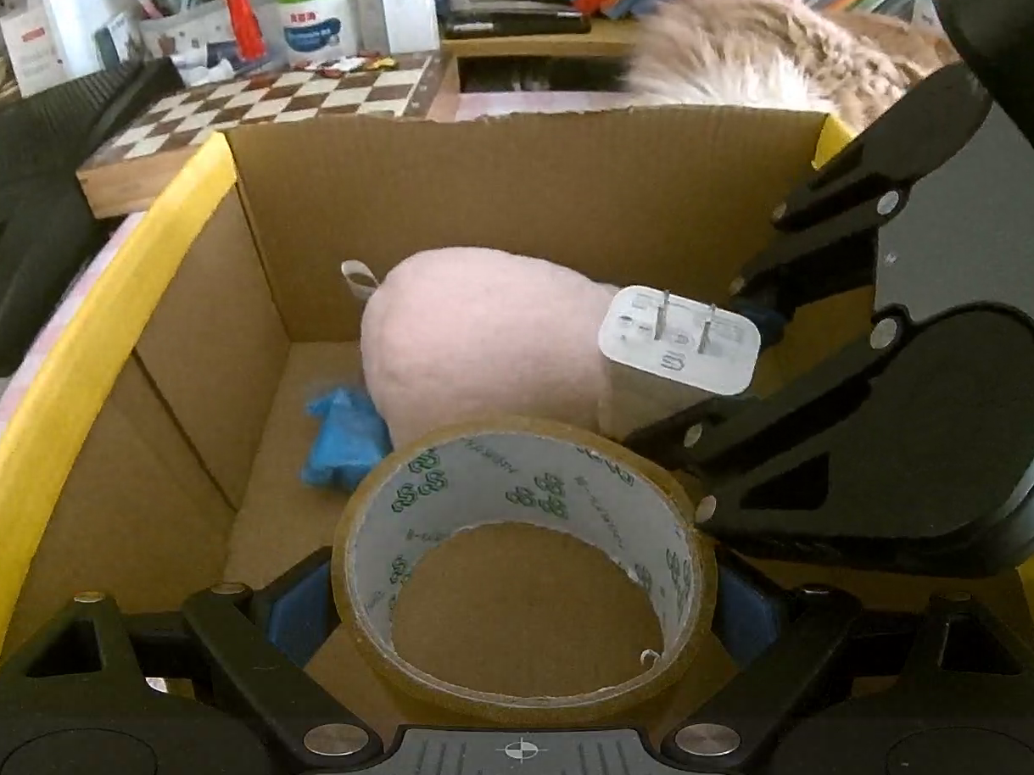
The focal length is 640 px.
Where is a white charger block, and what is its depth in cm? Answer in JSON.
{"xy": [674, 354], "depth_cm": 16.7}
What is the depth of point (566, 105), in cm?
46.2
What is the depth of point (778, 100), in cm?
32.2
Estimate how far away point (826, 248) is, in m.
0.143
